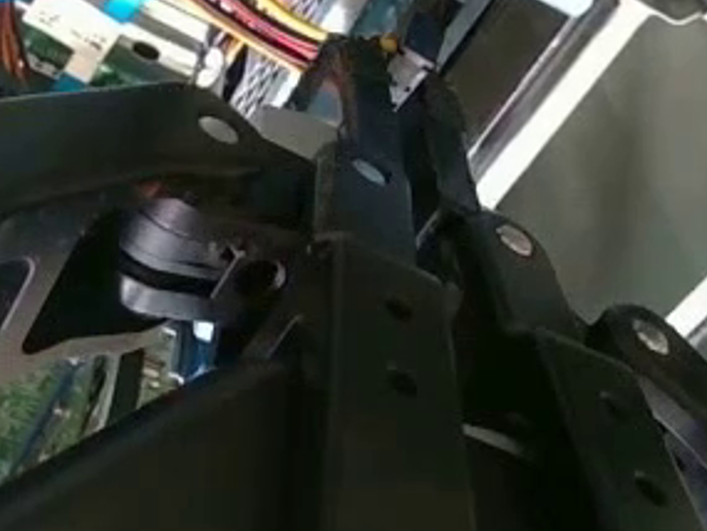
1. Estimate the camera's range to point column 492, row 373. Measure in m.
0.11 m
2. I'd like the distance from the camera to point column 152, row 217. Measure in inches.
4 in
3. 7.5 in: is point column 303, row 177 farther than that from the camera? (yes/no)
No
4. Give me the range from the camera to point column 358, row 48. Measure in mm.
151 mm
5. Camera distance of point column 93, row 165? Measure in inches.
4 in
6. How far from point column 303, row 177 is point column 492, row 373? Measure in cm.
3 cm
